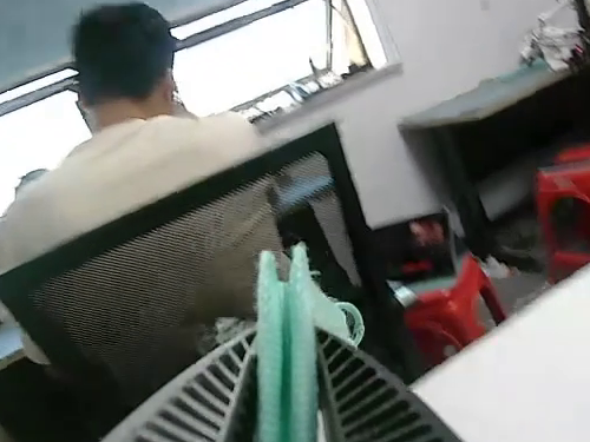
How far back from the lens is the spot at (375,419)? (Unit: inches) I'd say 3.7 inches.
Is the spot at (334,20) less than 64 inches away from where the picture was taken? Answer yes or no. no
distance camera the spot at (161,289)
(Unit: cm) I'd say 65.0 centimetres.
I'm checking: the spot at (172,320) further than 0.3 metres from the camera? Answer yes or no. yes
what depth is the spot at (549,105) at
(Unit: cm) It's 212.9 centimetres away.
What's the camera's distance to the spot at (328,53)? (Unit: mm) Roughly 2058 millimetres from the viewpoint.
